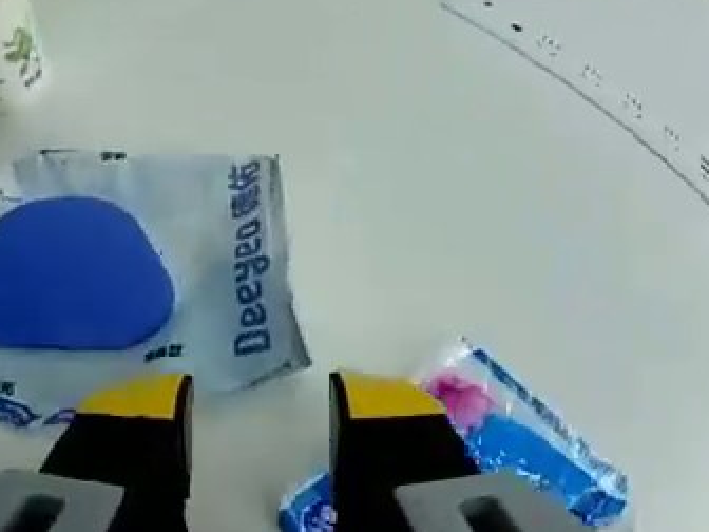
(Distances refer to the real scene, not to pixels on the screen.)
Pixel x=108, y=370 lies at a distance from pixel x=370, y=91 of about 8.2 inches.
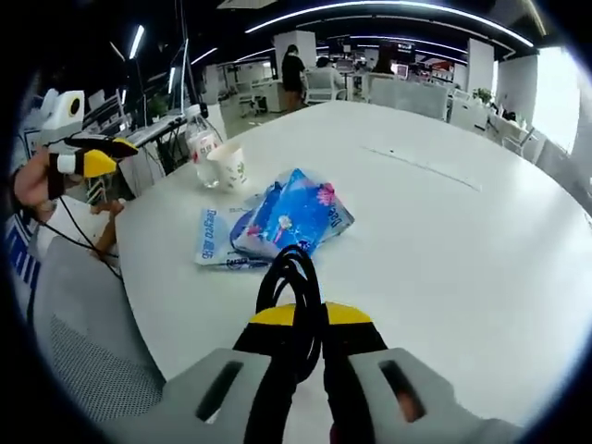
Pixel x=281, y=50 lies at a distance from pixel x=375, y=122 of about 196.0 inches.
